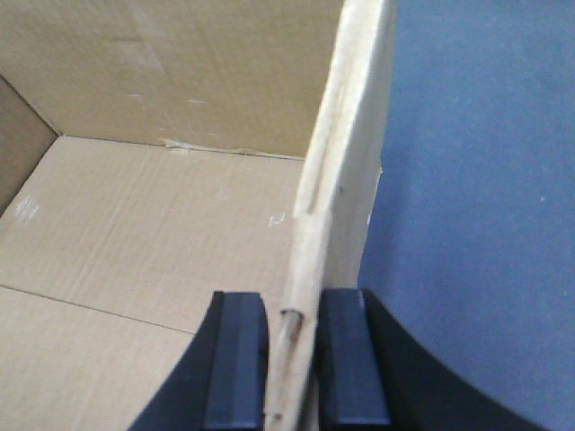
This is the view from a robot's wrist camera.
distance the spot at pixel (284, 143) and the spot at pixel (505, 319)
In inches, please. 10.9
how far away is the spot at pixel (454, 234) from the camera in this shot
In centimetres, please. 48.4
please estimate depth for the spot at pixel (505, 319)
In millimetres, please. 428
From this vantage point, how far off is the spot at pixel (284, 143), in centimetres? 34.2
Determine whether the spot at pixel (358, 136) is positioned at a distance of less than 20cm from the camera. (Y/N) Y.
